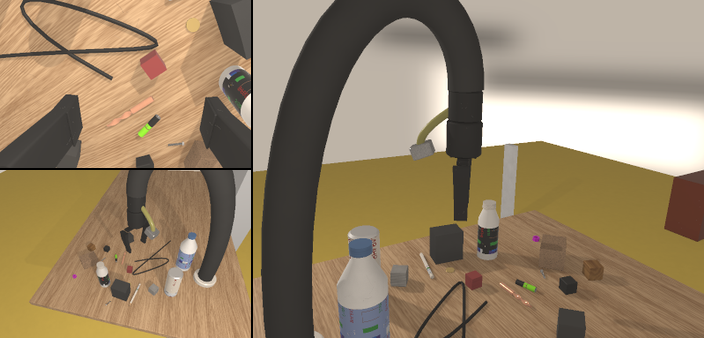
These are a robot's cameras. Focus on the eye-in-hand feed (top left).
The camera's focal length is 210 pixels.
1. gripper to the coin at <193, 24> move?? left right up down fwd back
Measure in centimetres. A rough figure will do. Answer in JSON. Positive means right and down and forward.
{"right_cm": 7, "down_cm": -2, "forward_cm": 17}
2. Give me the depth of the block at <245, 22>. Measure in centimetres. A rough figure will do. Answer in JSON.
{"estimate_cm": 19}
3. How far is the cube at <152, 65> in front of your fingers, counting only the direction they point in centimetres? A rough figure will do. Answer in JSON.
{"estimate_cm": 14}
4. up or down, end-effector frame, gripper line to the block at <245, 22>, how far
Measure in centimetres. A rough figure will do. Answer in JSON. Count down as positive.
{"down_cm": -4}
5. Tell me the sideways distance I'd have to cover to line up with the block at <245, 22>. Measure in centimetres. A rough figure will do. Answer in JSON. Count right as positive.
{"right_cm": 11}
